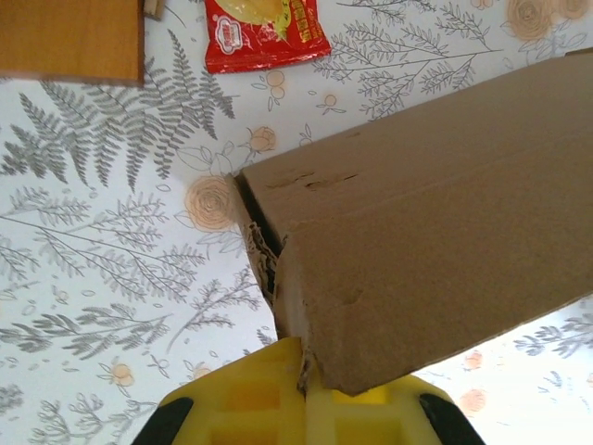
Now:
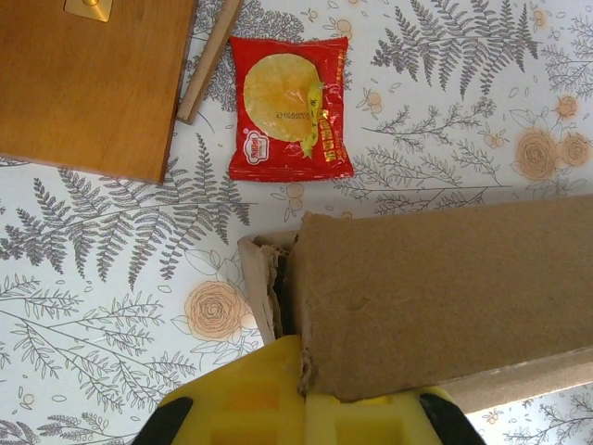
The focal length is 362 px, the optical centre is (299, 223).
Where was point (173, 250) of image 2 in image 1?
[165, 150]
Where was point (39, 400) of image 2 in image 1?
[72, 296]
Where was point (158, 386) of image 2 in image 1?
[173, 276]
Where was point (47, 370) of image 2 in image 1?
[73, 270]
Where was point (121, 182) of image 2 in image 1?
[103, 88]
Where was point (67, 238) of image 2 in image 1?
[63, 149]
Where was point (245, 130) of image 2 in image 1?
[214, 17]
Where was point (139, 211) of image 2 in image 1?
[126, 116]
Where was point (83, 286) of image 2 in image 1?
[88, 192]
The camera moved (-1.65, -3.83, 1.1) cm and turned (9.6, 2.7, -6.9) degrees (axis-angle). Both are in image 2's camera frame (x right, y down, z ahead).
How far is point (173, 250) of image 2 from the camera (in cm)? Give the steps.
Same point in image 1: (165, 150)
Lens distortion: small
With the camera's turn undone = (165, 150) rotated by (-9.6, -2.7, 6.9) degrees = (155, 194)
Parallax in y = 194 - 250 = -56 px
Pixels from centre = 194 - 223 = -29 px
Depth = (focal length * move down - pixels from centre * move ahead) / parallax = (362 * (-3.83) - (-29) * 1.1) / (-56) = (-1386.46 - (-31.9)) / (-56) = -1354.56 / (-56) = 24.2 cm
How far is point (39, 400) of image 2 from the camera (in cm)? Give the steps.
Same point in image 1: (72, 296)
Lens distortion: small
With the camera's turn undone = (72, 296) rotated by (-9.6, -2.7, 6.9) degrees = (25, 334)
Parallax in y = 334 - 400 = -66 px
Pixels from centre = 334 - 223 = 111 px
Depth = (focal length * move down - pixels from centre * move ahead) / parallax = (362 * (-3.83) - 111 * 1.1) / (-66) = (-1386.46 - 122.1) / (-66) = -1508.56 / (-66) = 22.9 cm
